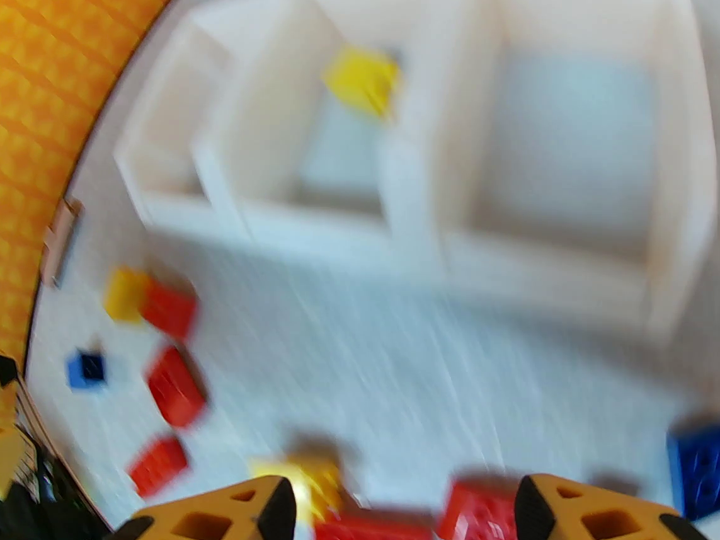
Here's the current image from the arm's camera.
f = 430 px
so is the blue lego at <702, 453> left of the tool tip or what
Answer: nope
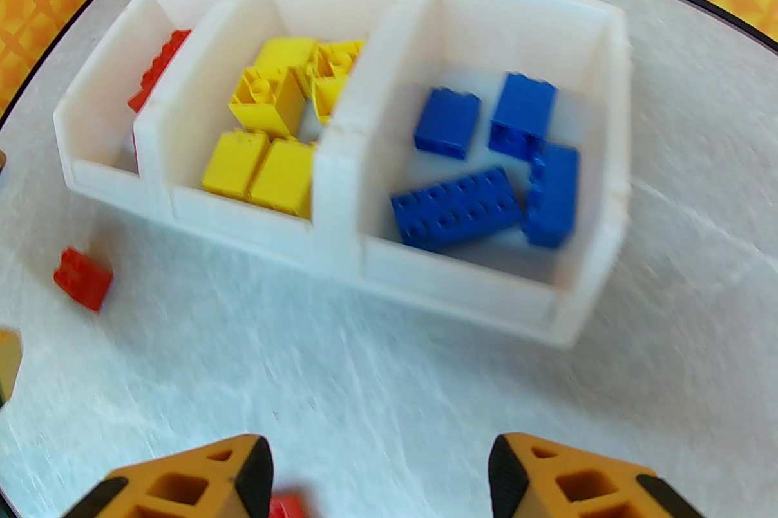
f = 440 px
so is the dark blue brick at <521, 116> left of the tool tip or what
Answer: nope
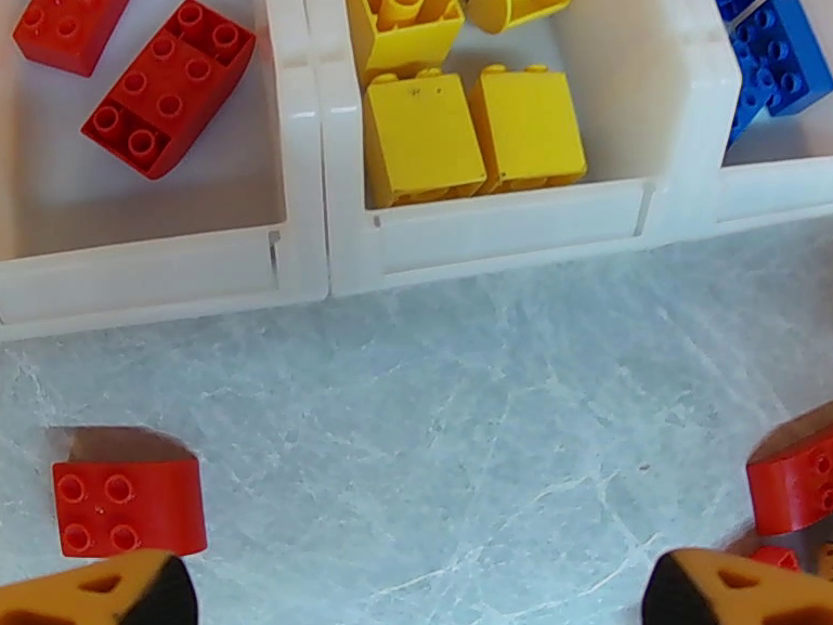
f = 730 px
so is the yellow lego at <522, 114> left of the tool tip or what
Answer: nope
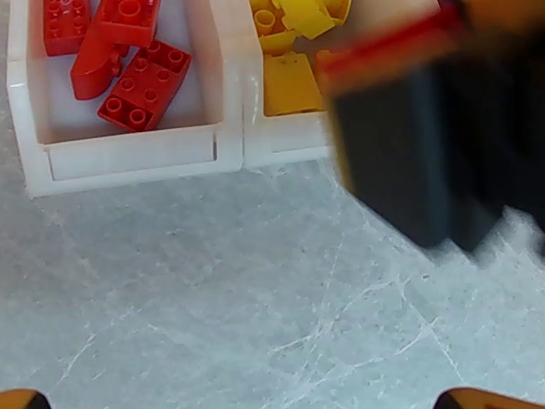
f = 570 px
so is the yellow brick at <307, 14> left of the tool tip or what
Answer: nope
